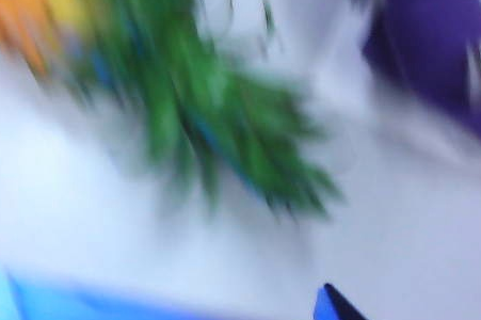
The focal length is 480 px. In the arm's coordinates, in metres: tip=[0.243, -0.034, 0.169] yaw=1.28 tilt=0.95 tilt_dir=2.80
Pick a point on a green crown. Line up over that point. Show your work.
Green crown: pixel (225, 127)
Where the gripper would land: (139, 300)
Gap right in the picture ≈ 0.033 m
Gap up in the picture ≈ 0.067 m
Picture right, in the arm's axes = (cos(yaw), sin(yaw)) = (cos(1.28), sin(1.28)) = (0.287, 0.958)
Picture up, in the arm's axes = (-sin(yaw), cos(yaw)) = (-0.958, 0.287)
Move = gap right · picture right + gap up · picture up = 0.033 · (0.287, 0.958) + 0.067 · (-0.958, 0.287) = (-0.055, 0.051) m
Target = tip + move = (0.243, -0.034) + (-0.055, 0.051) = (0.188, 0.017) m
Distance to move = √((-0.055)² + 0.051²) = 0.075 m
Already lined up (within 0.02 m)? 0.075 ≥ 0.02, so no
